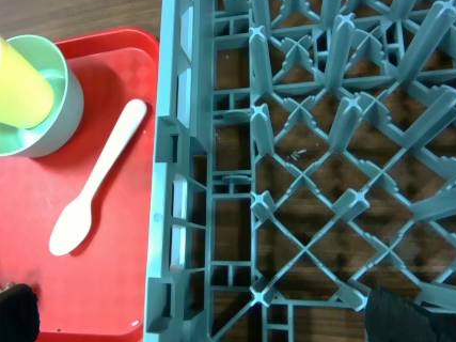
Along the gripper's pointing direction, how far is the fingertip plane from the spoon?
213 millimeters
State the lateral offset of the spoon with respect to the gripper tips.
94 millimeters left
